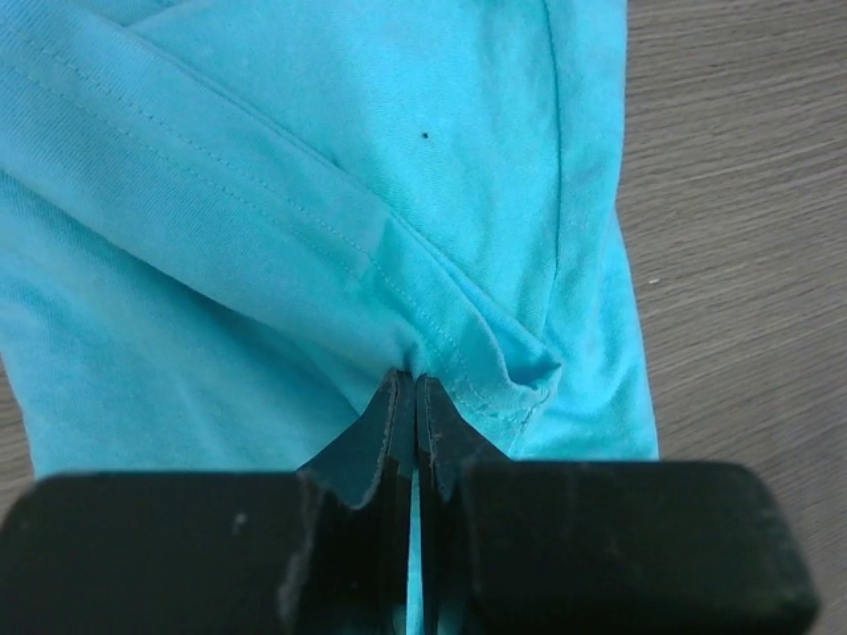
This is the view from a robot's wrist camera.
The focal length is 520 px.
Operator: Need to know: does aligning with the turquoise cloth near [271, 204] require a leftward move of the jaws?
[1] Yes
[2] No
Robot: 1
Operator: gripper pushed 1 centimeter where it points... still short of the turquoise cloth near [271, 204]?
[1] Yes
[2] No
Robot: 1
